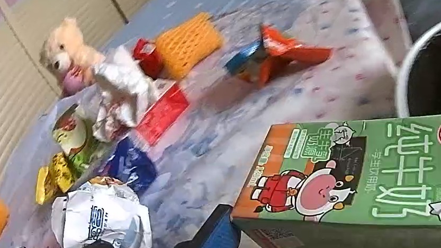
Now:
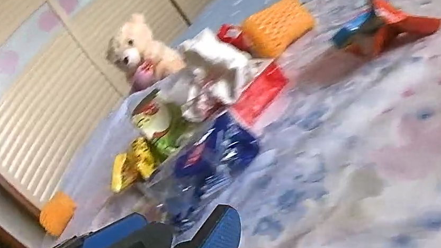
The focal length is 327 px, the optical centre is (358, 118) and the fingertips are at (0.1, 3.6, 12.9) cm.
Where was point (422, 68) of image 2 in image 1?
[302, 100]
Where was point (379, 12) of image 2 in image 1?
[267, 43]
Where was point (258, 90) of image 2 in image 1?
[160, 111]
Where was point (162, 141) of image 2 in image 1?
[78, 157]
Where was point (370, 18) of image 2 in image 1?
[261, 47]
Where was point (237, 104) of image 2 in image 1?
[140, 126]
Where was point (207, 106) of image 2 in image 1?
[112, 128]
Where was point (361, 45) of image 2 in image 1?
[251, 74]
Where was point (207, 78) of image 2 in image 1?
[113, 101]
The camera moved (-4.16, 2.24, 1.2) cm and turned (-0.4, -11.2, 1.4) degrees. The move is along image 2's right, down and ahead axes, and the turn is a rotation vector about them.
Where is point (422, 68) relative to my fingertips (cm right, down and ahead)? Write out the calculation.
Same point in image 1: (302, 100)
Lens distortion: small
With the camera's turn undone = (302, 100) rotated by (0.4, 11.2, -1.4) degrees = (366, 99)
Disparity in x = 366 - 422 = -56 px
Pixels from centre = 366 - 358 = 8 px
Depth = (focal length * move right - pixels from centre * move ahead) / disparity = (327 * (-4.16) - 8 * 1.2) / (-56) = (-1360.32 - 9.6) / (-56) = -1369.92 / (-56) = 24.5 cm
Right of the camera = (x - centre x) * depth / focal length = (422 - 358) * 24.5 / 327 = 4.8 cm
Down from the camera = (y - centre y) * depth / focal length = (68 - 118) * 24.5 / 327 = -3.7 cm
From the fingertips = (right, down, depth) - fingertips = (4.8, -3.7, 24.5) - (0.1, 3.6, 12.9) = (4.7, -7.3, 11.6) cm
Between the fingers? no
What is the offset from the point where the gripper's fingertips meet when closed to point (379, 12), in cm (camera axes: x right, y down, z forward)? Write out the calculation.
Same point in image 1: (267, 43)
Lens distortion: too large to triangulate
Depth: about 24.9 cm
Right of the camera: about 1.7 cm
Down from the camera: about -8.4 cm
From the fingertips = (right, down, depth) - fingertips = (1.7, -8.4, 24.9) - (0.1, 3.6, 12.9) = (1.6, -12.0, 12.0) cm
Between the fingers? no
